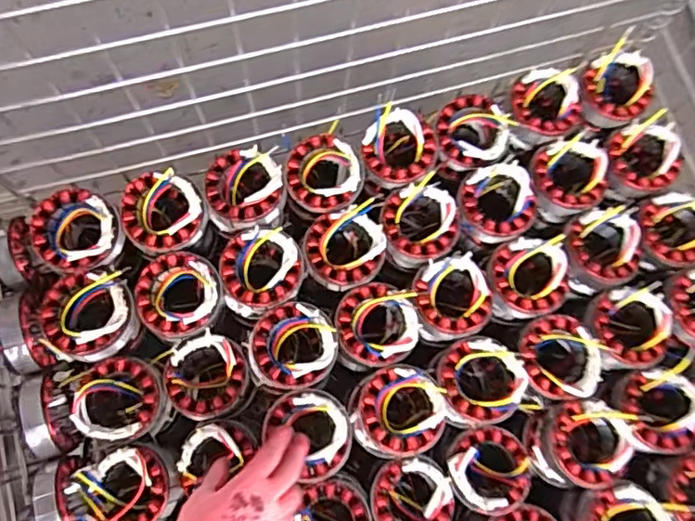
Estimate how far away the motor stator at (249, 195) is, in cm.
64.2
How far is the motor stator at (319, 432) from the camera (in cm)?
57.6
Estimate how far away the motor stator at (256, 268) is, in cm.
62.3
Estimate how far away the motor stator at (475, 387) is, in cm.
61.2
